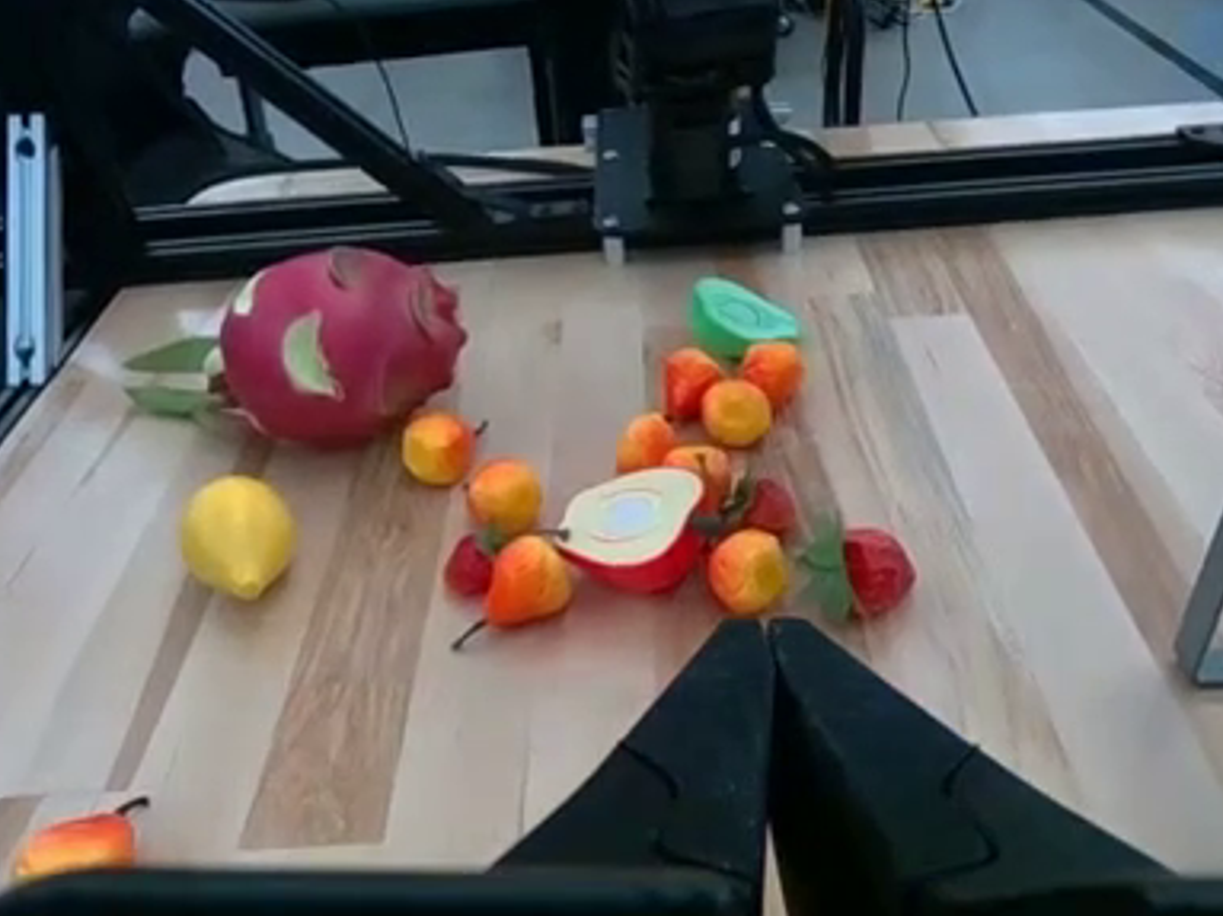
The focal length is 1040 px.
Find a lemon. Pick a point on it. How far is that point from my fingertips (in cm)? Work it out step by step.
Where the fingertips would meet: at (769, 660), depth ~ 10.9 cm
Lemon: at (237, 537), depth ~ 39.6 cm
Ahead = object depth - fingertip depth = 39.6 - 10.9 = 28.7 cm
Right of the fingertips ~ -17.5 cm
Down from the fingertips ~ 0.2 cm
Distance = sqrt(ahead**2 + right**2 + down**2) = sqrt(28.7**2 + (-17.5)**2 + 0.2**2) = 33.6 cm
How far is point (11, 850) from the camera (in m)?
0.327
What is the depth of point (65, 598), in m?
0.420
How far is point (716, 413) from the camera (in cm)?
46.2
